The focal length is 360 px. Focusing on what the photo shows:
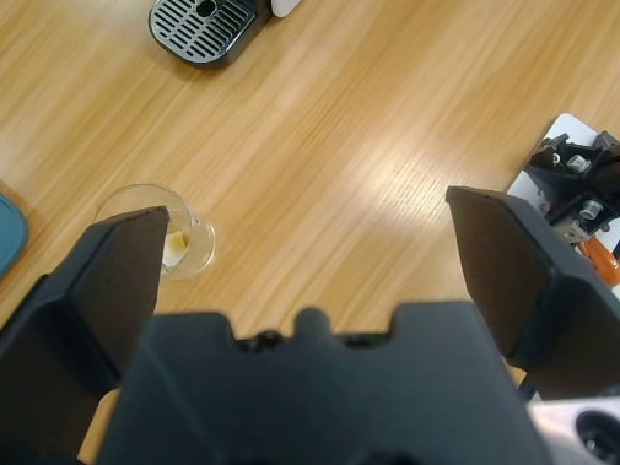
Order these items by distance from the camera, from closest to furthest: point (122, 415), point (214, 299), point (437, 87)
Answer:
1. point (122, 415)
2. point (214, 299)
3. point (437, 87)

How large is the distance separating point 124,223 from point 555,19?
1.514 ft

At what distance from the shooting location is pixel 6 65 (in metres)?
0.347

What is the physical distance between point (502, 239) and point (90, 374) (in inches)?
4.11

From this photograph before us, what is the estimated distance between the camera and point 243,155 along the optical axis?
346 mm

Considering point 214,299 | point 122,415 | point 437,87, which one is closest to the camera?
point 122,415

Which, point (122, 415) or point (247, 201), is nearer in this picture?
point (122, 415)

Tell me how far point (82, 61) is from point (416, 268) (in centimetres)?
37.8

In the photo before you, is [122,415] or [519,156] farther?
[519,156]

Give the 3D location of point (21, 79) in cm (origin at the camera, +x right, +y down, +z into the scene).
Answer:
(-28.1, -15.0, 34.6)

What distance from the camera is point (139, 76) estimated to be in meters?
0.350

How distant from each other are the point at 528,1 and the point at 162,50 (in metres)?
0.373

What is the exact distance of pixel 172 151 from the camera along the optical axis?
13.53 inches

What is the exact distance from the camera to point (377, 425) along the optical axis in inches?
1.69

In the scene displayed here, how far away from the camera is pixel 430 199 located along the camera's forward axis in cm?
34.7

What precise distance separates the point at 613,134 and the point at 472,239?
368 mm

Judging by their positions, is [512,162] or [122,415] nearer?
[122,415]

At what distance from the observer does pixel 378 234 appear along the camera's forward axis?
0.342 meters

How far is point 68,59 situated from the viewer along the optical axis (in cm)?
35.0

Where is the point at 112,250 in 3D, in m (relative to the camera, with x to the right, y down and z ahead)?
(-0.048, 0.005, 0.088)

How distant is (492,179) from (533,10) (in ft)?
0.608

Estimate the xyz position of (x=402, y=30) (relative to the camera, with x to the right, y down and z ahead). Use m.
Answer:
(0.092, -0.202, 0.365)

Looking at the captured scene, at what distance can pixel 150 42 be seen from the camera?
0.355 meters
